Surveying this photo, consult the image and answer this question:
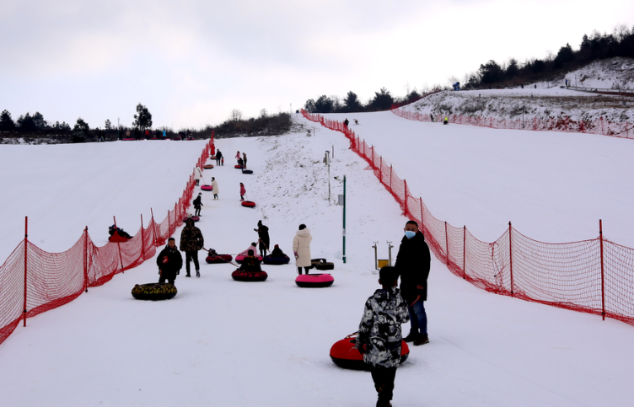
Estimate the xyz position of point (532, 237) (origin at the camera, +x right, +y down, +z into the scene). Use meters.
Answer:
(7.23, 1.12, 18.44)

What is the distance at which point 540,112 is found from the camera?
52478 mm

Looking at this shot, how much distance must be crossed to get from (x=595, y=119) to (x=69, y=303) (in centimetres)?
4251

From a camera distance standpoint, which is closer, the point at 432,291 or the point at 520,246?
the point at 432,291

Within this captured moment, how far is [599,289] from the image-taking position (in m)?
13.0

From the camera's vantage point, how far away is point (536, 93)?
69632 mm

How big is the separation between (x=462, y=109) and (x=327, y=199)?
144 ft

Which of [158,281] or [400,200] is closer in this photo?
[158,281]

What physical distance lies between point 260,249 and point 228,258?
149 cm

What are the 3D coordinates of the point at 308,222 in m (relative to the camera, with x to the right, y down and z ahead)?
(-0.48, 0.93, 27.04)

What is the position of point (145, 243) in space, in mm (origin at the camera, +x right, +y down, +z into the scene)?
(-7012, 1649, 21451)

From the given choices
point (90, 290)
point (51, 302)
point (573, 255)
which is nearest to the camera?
point (51, 302)

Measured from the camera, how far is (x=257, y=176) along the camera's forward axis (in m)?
40.5

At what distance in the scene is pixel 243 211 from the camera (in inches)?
1252

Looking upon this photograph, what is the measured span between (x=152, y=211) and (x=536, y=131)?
2804 centimetres

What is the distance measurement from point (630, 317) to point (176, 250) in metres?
10.1

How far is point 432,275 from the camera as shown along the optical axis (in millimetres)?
16394

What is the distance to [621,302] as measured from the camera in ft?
39.1

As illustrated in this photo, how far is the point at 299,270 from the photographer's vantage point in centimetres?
1614

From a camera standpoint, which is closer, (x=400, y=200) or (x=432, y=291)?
(x=432, y=291)

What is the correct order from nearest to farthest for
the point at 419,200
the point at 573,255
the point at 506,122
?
the point at 573,255 → the point at 419,200 → the point at 506,122

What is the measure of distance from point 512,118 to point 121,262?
4783 centimetres

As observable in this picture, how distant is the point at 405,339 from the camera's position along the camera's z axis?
331 inches
